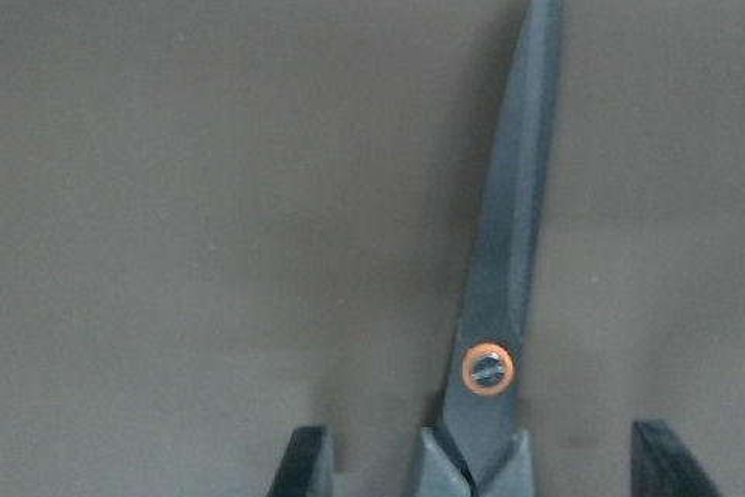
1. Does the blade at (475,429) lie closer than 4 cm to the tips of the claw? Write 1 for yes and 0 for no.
1
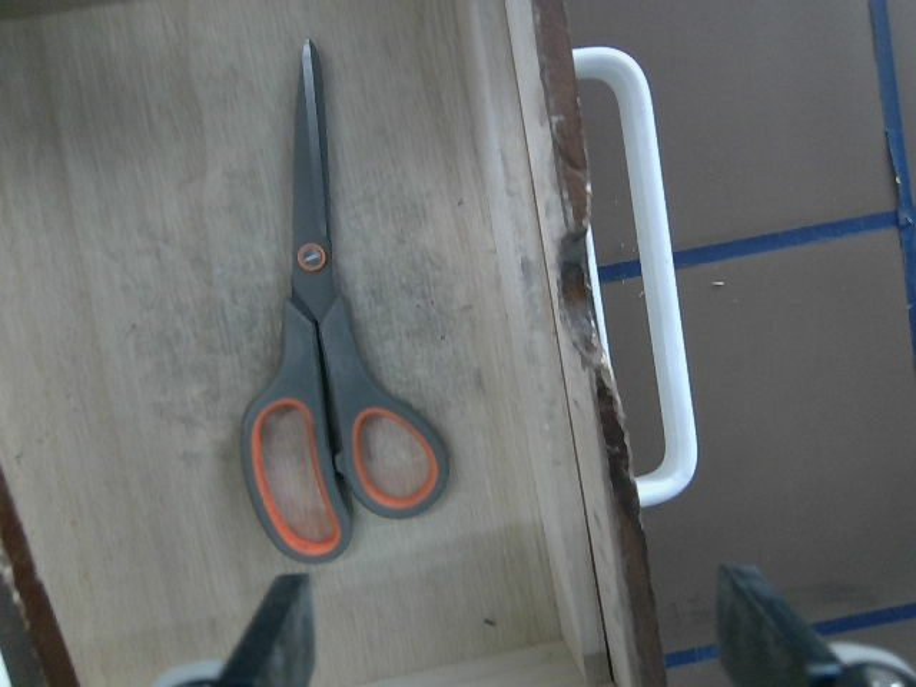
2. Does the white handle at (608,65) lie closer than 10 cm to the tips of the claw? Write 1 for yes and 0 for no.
0
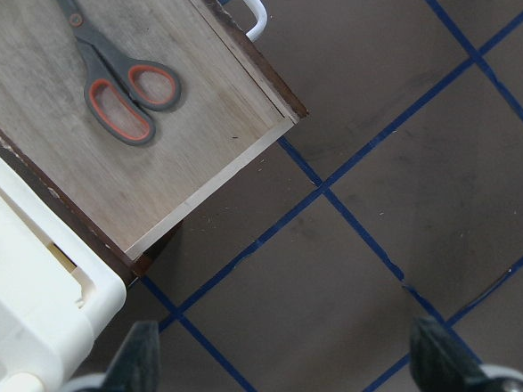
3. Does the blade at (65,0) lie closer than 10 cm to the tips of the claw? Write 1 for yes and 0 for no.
0
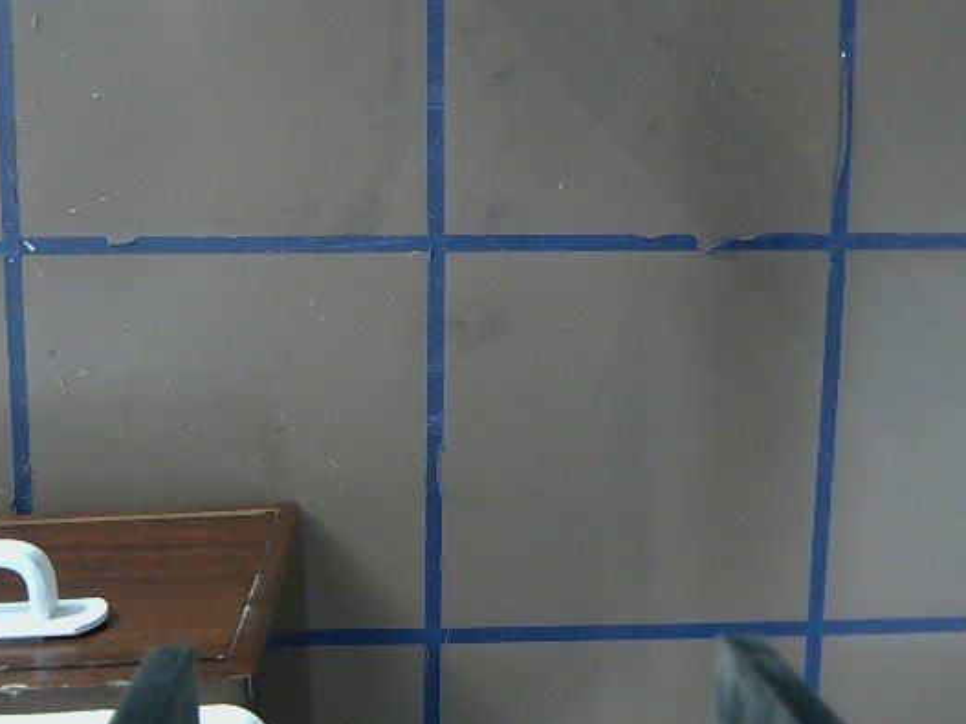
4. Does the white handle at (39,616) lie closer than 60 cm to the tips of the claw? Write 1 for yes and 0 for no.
1
